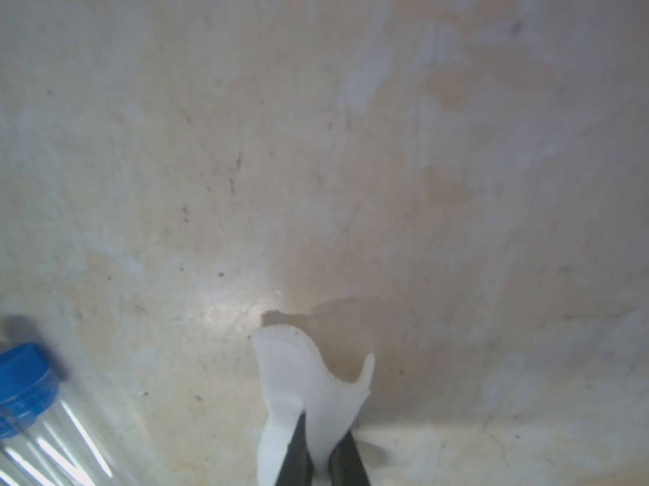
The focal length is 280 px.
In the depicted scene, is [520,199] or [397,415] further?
[397,415]

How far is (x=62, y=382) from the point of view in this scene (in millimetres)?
102

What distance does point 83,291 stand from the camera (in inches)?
3.39

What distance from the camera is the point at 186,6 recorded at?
0.058 metres

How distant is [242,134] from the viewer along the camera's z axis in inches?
2.54

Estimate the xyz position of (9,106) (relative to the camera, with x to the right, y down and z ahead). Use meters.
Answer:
(-0.076, -0.030, 0.069)

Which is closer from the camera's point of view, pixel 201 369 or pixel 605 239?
pixel 605 239

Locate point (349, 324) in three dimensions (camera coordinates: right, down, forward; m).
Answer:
(0.007, 0.021, 0.078)

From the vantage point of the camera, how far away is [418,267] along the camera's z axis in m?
0.070

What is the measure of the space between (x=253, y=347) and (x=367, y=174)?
58mm

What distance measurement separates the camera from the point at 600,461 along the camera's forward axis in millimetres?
84

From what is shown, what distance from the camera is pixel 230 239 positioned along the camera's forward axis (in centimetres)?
7.4

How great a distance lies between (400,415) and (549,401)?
4.2 centimetres

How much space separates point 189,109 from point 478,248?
7.2 cm

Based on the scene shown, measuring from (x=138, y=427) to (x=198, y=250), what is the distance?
0.266 feet

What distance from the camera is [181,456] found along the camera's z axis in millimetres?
109

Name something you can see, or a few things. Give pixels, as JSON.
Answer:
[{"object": "small white wipe", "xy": [296, 374]}]
